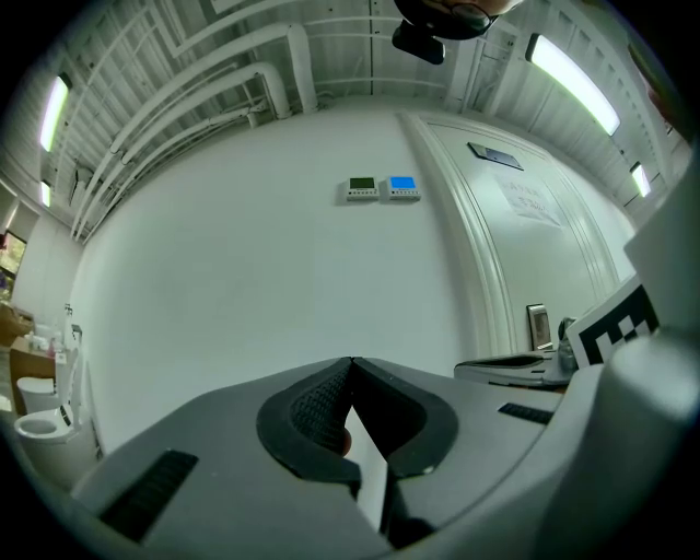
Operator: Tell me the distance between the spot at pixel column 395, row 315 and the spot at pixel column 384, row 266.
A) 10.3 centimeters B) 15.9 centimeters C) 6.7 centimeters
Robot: A) 10.3 centimeters
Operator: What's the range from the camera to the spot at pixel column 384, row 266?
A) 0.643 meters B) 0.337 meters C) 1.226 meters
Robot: B) 0.337 meters
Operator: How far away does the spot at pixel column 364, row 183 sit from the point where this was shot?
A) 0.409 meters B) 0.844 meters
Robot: A) 0.409 meters
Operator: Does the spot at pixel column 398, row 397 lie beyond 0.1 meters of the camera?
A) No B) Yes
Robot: A) No
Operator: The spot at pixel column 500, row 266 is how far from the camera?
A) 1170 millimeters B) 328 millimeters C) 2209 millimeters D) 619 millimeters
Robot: B) 328 millimeters
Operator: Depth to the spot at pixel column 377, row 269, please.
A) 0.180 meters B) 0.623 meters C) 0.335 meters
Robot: C) 0.335 meters
